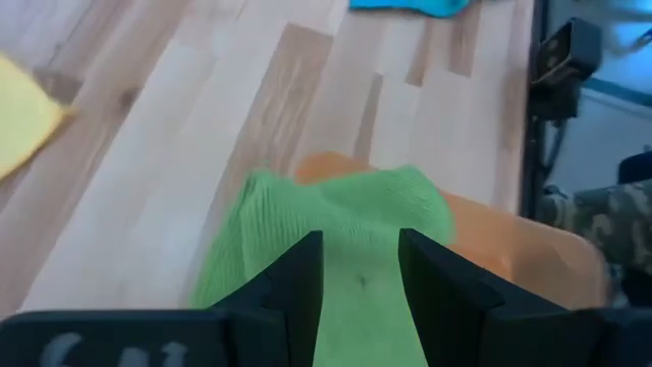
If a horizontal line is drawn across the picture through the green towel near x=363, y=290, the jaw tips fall above it.
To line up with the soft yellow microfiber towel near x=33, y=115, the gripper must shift left.
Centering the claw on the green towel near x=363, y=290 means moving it 0.6 cm to the right and 4.4 cm down.
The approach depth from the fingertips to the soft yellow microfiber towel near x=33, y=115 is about 14.8 cm.
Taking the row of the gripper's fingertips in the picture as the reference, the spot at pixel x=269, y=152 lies above it.
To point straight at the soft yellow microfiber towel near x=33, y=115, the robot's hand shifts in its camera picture up.
